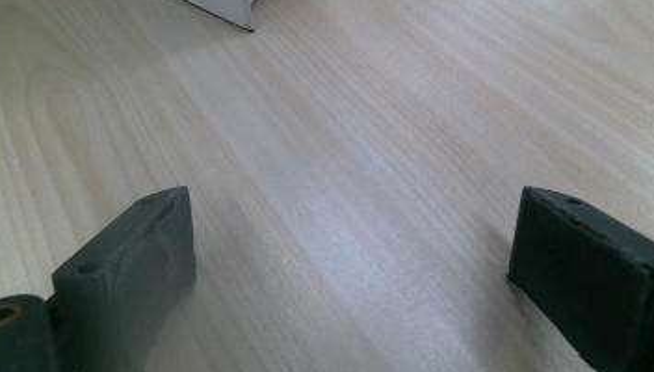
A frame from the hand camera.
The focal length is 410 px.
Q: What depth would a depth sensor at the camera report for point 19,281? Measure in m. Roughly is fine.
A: Approximately 0.10 m.
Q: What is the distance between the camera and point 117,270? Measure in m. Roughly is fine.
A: 0.06 m or so.
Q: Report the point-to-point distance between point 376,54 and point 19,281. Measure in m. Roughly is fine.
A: It comes to 0.12 m.
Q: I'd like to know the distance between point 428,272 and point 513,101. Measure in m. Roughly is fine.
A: Roughly 0.07 m.
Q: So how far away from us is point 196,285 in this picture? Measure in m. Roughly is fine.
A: It's 0.10 m away.
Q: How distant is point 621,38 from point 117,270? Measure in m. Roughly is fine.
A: Just about 0.17 m.
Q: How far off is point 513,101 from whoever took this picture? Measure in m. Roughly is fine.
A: It's roughly 0.13 m from the lens.
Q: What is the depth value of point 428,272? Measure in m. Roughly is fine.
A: 0.10 m from the camera.
